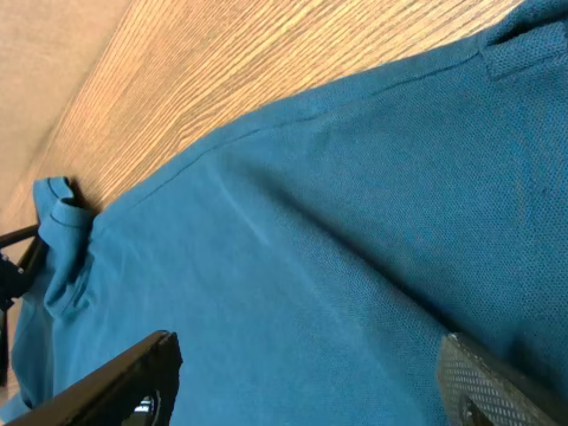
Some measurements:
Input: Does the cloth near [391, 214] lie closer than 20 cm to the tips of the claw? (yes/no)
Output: Yes
